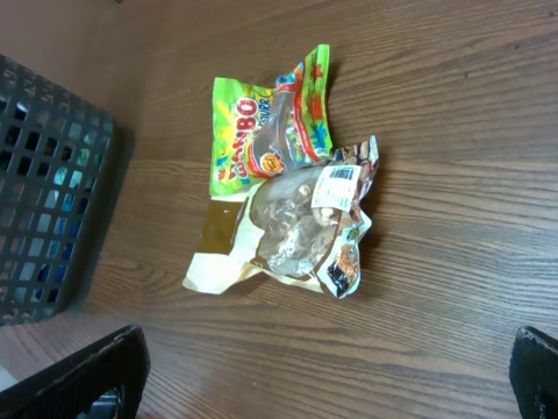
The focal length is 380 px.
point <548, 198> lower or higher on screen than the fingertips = higher
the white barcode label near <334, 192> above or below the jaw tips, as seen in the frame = above
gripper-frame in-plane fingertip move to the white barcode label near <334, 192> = right: 0.005 metres; down: 0.062 metres
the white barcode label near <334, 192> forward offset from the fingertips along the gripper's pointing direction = 0.252 metres
